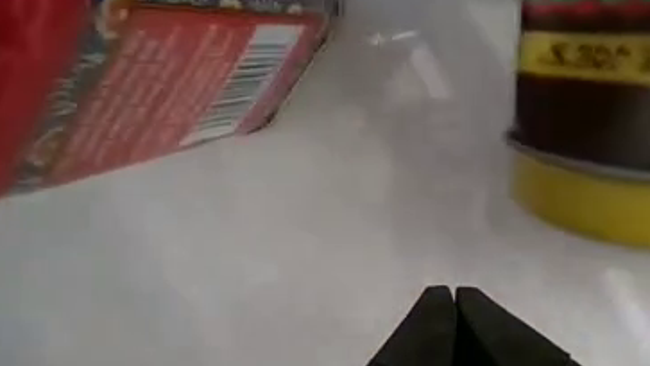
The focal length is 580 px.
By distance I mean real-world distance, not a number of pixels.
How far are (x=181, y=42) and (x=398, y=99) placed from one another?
5.9 centimetres

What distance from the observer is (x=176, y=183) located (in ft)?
0.550

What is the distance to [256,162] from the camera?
155 millimetres

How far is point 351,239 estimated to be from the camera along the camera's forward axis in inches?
5.84

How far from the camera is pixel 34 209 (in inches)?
7.60

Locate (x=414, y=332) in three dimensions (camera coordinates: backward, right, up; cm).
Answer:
(-8.3, 1.3, -2.2)

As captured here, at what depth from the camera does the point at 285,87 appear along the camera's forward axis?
0.451 feet

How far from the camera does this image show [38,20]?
6.8 centimetres

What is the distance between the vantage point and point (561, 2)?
0.249ft

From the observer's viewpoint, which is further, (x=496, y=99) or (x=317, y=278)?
(x=317, y=278)

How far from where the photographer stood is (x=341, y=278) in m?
0.152

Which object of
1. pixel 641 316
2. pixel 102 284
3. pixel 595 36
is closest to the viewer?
pixel 595 36

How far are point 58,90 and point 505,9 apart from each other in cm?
8.7

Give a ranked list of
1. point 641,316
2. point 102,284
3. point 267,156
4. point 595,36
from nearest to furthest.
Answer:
point 595,36, point 641,316, point 267,156, point 102,284

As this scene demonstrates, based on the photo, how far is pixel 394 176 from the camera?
0.140 m

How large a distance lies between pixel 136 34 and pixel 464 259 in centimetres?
8.8

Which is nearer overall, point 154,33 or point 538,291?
point 154,33

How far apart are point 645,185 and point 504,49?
2.45 inches

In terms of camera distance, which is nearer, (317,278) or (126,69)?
(126,69)

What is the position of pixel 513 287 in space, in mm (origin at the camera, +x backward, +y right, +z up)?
(-133, 45, -25)

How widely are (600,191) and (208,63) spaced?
0.213 feet

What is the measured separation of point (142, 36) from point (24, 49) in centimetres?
1.7

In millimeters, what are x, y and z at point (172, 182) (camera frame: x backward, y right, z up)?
(-168, -41, 0)
